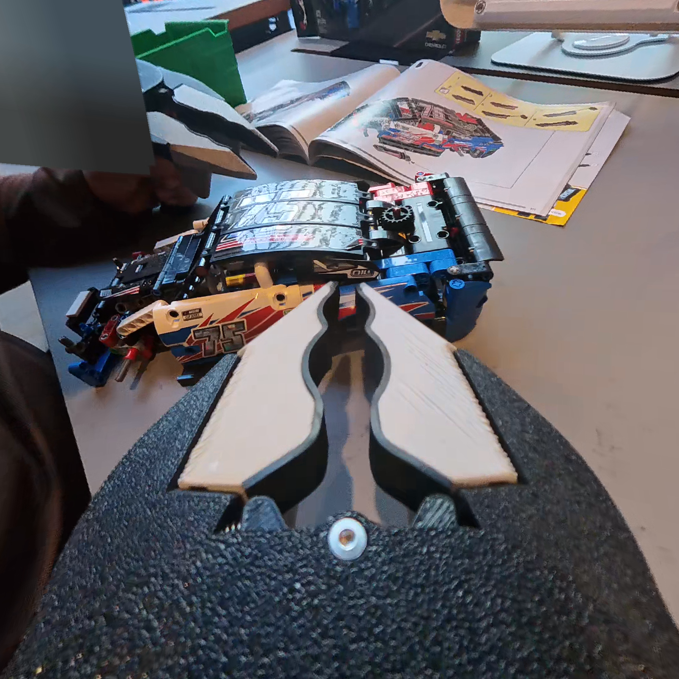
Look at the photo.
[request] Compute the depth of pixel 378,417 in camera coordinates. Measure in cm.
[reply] approx. 7.7 centimetres
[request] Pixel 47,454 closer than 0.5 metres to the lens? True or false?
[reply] true
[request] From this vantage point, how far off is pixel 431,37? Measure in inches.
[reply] approx. 20.0 inches
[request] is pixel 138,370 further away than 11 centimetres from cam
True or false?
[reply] true
